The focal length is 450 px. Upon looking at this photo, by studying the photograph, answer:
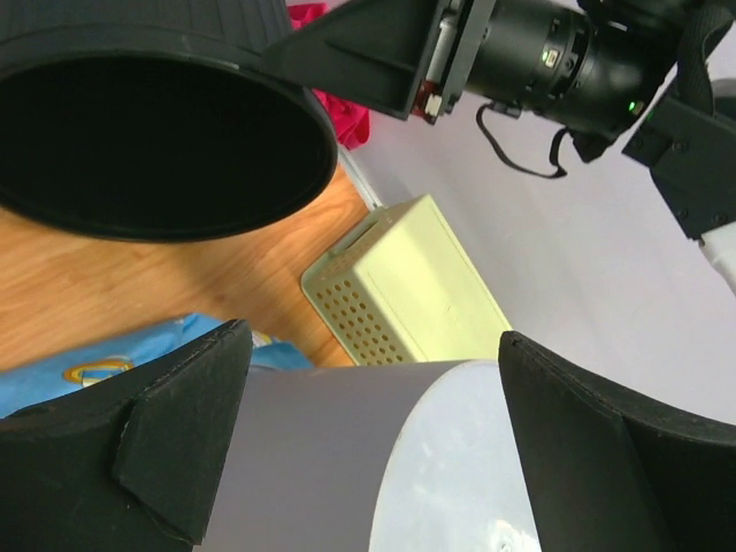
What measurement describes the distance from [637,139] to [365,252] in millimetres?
302

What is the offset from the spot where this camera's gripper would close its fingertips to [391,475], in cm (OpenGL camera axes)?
(0.7, -6.0, -3.0)

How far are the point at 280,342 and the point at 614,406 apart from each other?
39.8 centimetres

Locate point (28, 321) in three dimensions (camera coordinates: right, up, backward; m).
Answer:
(-0.258, -0.031, -0.330)

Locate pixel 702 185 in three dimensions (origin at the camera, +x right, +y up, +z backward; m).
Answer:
(0.164, 0.047, -0.222)

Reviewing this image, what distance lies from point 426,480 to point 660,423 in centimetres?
13.6

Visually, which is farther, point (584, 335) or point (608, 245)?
point (584, 335)

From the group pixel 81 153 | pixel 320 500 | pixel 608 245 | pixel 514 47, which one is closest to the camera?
pixel 320 500

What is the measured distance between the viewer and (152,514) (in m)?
0.086

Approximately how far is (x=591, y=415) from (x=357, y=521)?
11.9 cm

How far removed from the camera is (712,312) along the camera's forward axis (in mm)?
564

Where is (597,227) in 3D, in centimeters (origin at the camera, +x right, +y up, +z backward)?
(28.8, 6.9, -57.8)

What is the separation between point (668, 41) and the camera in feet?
0.718

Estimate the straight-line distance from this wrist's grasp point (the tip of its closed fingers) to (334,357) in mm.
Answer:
379

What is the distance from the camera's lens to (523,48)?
0.224 m

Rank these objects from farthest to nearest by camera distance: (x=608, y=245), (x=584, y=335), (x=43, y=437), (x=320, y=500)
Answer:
(x=584, y=335)
(x=608, y=245)
(x=320, y=500)
(x=43, y=437)

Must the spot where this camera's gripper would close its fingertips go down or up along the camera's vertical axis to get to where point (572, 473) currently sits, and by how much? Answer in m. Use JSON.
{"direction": "down", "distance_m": 0.022}

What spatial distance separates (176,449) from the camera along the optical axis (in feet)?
0.316

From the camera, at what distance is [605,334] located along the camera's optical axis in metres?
0.658

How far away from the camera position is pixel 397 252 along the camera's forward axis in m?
0.513

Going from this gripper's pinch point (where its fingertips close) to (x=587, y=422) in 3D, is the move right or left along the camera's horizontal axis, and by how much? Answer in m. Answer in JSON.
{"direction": "right", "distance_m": 0.042}

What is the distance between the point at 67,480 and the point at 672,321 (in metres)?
0.694

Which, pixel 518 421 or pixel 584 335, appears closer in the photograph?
pixel 518 421

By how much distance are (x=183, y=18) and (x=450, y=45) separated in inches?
5.11

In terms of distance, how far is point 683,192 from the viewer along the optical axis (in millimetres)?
231

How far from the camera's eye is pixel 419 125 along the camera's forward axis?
0.623m

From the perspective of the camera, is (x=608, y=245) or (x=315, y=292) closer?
(x=315, y=292)
